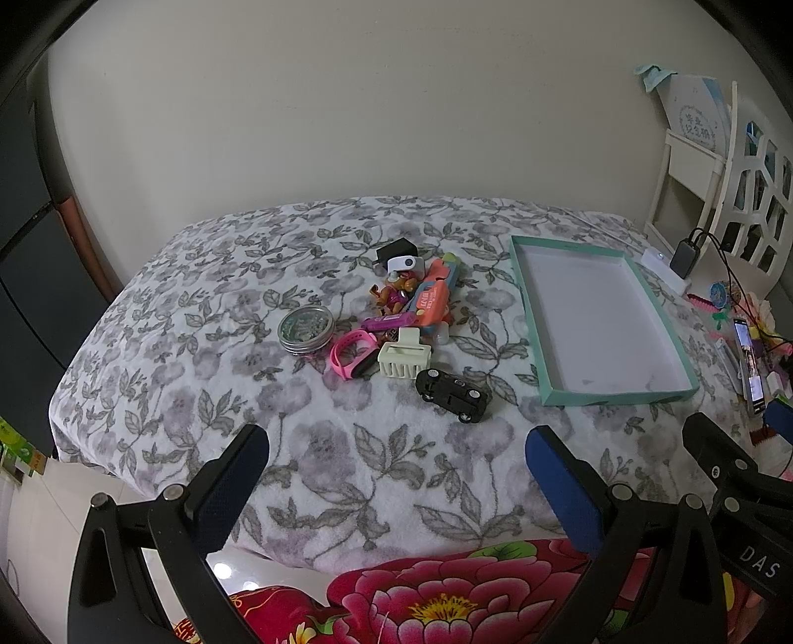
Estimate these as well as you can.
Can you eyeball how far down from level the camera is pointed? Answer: Around 45°.
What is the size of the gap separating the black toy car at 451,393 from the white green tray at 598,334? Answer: Around 0.061 m.
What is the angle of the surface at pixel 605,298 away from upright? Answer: Around 90°.
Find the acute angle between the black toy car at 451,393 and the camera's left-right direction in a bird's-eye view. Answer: Around 36°.
